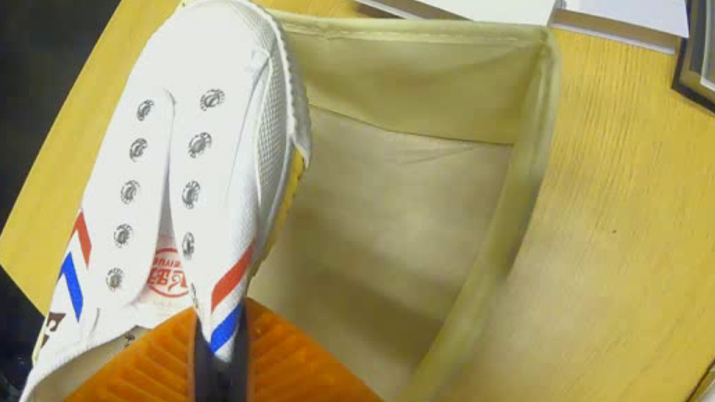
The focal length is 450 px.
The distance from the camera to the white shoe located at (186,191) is 5.0 in.
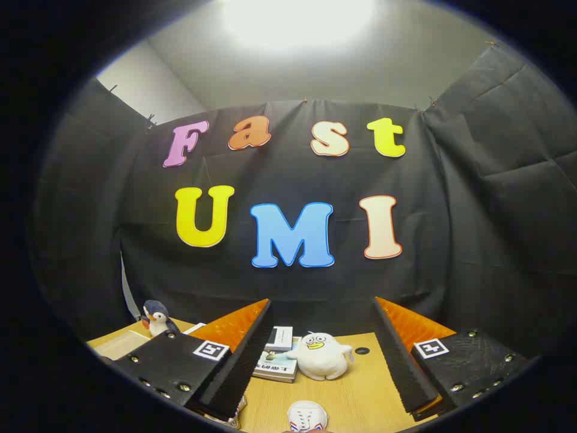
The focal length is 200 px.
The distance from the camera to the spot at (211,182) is 37.1 in.
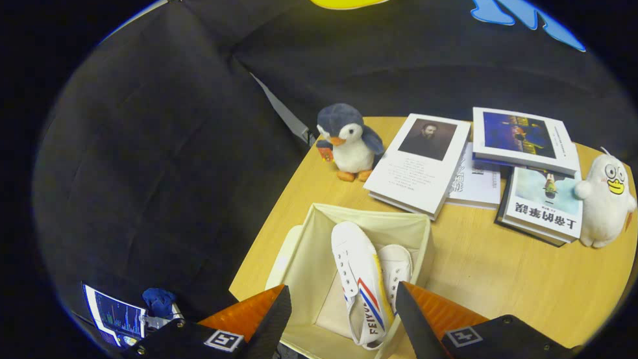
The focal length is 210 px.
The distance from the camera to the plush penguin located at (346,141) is 18.0 in.
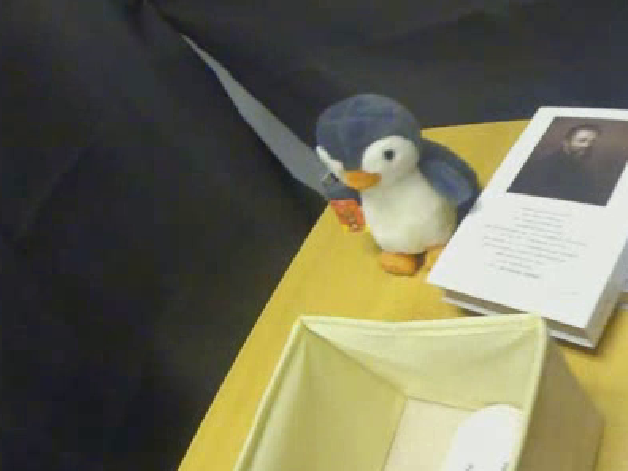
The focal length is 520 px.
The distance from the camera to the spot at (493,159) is 25.5 in.
